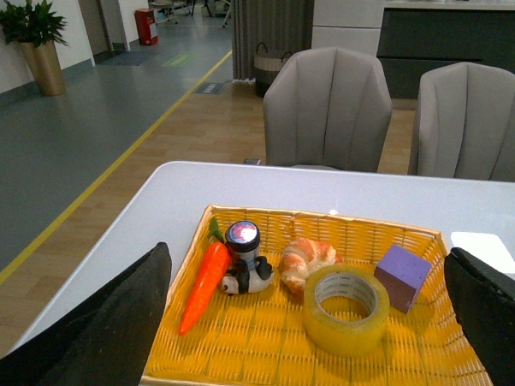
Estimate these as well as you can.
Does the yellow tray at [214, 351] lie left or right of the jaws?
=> left
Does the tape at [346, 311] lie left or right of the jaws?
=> right
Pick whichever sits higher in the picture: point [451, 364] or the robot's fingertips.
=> the robot's fingertips
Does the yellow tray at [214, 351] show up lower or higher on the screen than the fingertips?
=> lower
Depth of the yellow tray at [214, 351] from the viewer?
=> around 0.418 metres
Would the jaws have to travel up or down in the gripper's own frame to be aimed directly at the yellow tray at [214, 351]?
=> down
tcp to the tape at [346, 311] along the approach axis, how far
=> around 0.244 metres
